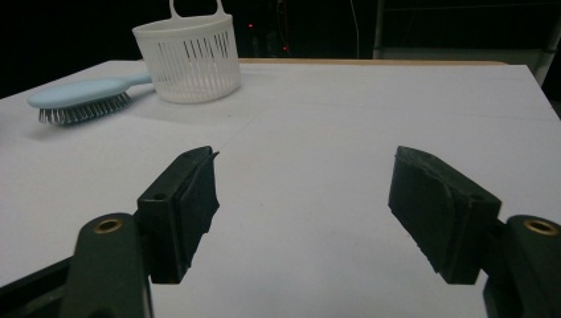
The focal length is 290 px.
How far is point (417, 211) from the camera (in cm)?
8.4
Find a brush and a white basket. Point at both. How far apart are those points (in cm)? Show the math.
Brush: pixel (77, 102), depth ≈ 34.7 cm
White basket: pixel (185, 44), depth ≈ 33.5 cm
Difference in the image plane ≈ 15.2 cm
Depth difference = 34.7 − 33.5 = 1.2 cm
Distance = √(difference in the image plane² + depth difference²) = √(15.2² + 1.2²) = 15.2 cm
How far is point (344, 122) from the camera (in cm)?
29.4
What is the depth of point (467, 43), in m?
1.429
